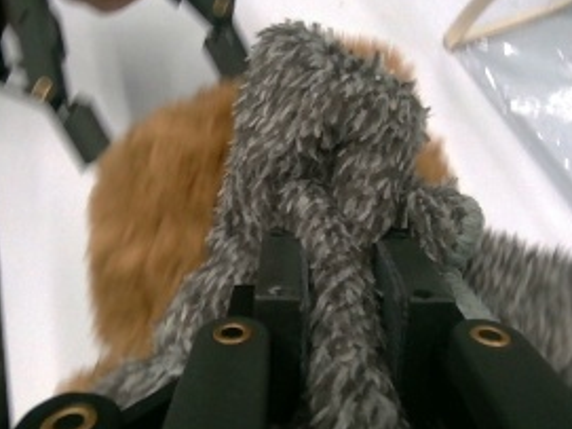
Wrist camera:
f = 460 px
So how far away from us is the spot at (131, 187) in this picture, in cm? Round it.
roughly 16 centimeters

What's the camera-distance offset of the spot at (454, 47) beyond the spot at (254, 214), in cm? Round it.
roughly 22 centimeters

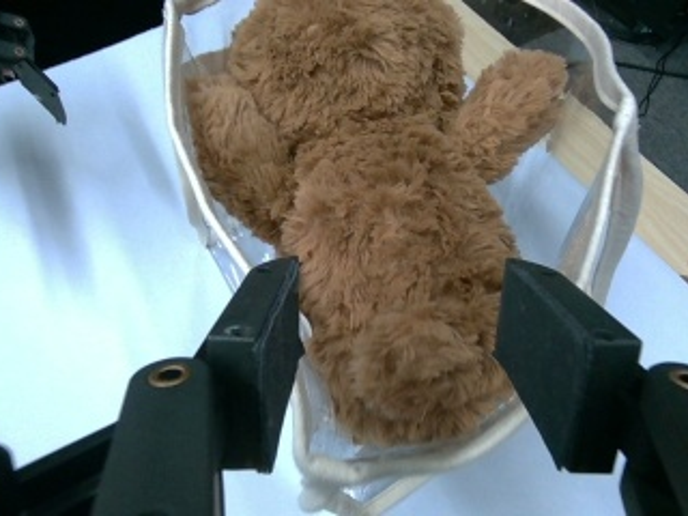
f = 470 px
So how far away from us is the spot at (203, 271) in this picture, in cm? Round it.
roughly 38 centimeters

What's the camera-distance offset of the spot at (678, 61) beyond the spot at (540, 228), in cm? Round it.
roughly 105 centimeters

